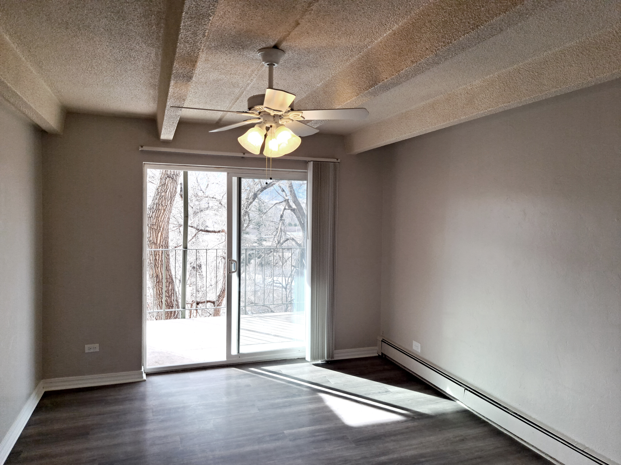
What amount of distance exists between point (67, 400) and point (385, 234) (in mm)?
3362

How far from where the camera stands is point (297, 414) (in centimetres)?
329

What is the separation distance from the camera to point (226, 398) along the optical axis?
3543 millimetres

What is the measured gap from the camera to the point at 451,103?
294 cm

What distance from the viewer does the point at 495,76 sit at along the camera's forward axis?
8.35 ft

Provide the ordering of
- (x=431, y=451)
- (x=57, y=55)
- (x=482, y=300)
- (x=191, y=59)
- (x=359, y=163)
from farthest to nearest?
(x=359, y=163) > (x=482, y=300) > (x=431, y=451) > (x=57, y=55) > (x=191, y=59)

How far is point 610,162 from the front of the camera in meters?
2.36

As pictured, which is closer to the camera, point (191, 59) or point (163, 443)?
point (191, 59)

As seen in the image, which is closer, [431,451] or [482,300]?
[431,451]

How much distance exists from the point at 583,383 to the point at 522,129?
1691 mm

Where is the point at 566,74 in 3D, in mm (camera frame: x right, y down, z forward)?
(1308, -809, 2146)

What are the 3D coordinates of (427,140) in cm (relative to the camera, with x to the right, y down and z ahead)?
(110, -87, 397)

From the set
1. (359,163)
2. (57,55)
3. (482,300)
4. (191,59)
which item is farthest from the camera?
(359,163)

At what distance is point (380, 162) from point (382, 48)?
2.50 metres

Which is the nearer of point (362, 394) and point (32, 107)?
point (32, 107)

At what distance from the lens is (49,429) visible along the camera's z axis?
2994 mm

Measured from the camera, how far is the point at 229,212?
4.29 meters

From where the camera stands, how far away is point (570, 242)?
2584 millimetres

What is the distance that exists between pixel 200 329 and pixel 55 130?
3.19 metres

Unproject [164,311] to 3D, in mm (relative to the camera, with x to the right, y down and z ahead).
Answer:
(-2104, 1143, 6078)

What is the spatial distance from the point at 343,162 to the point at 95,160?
2.40 m

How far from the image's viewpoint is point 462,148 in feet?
11.6

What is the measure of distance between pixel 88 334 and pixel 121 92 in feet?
7.10
